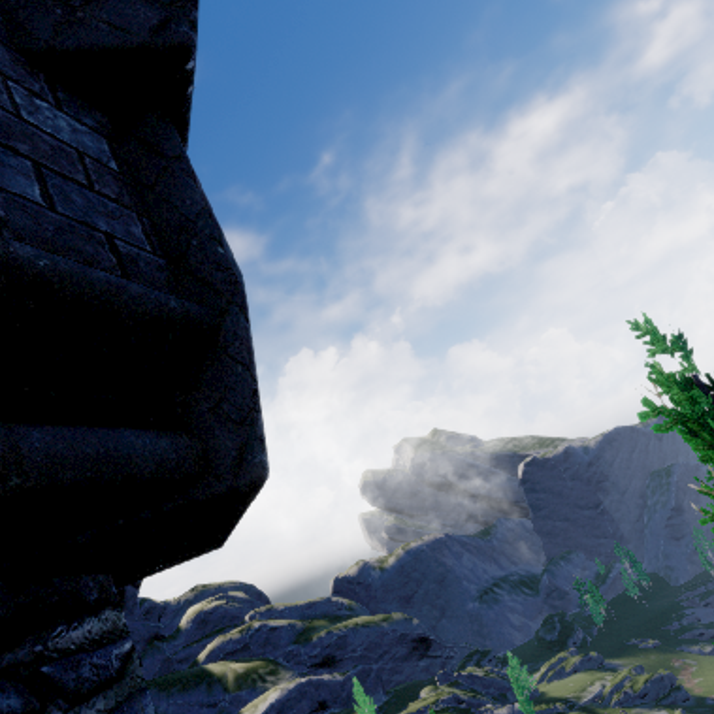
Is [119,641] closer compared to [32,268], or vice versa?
[32,268]

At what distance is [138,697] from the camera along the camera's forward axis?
5.23 ft

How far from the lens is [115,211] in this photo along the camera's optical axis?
1.71 m

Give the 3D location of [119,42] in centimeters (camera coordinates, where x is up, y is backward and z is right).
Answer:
(95, -184, -73)

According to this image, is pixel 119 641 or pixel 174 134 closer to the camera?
pixel 119 641

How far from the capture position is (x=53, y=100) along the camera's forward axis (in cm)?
175

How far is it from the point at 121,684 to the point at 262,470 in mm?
679

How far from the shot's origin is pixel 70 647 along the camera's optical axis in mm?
1405

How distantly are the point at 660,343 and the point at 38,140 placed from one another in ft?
15.6

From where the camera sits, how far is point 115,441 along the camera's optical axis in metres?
1.30

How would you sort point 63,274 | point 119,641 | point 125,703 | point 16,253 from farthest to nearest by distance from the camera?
point 119,641
point 125,703
point 63,274
point 16,253

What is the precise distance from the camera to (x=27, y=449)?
1081 millimetres

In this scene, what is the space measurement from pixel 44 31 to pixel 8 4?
0.13 meters

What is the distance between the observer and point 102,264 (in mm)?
1512

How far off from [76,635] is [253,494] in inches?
21.8

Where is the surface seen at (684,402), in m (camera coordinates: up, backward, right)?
(-0.37, -4.78, 2.51)

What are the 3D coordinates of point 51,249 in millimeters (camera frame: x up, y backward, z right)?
(243, -1362, -705)

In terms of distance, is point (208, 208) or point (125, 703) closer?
point (125, 703)

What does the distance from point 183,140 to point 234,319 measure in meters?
0.89

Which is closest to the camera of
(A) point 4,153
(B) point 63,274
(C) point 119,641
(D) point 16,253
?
(D) point 16,253

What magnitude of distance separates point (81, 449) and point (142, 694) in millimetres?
873

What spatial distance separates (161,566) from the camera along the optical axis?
207 centimetres

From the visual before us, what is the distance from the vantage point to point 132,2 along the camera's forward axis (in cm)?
193
